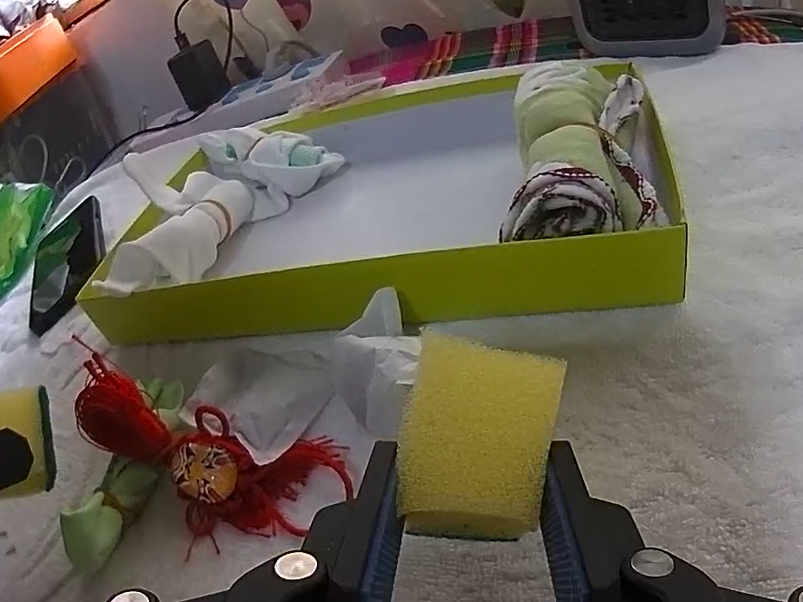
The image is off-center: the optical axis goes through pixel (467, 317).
xyz of the yellow sponge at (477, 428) relative to the camera, in inches, axes x forward, y left, z up. 4.5, -0.1, -0.9
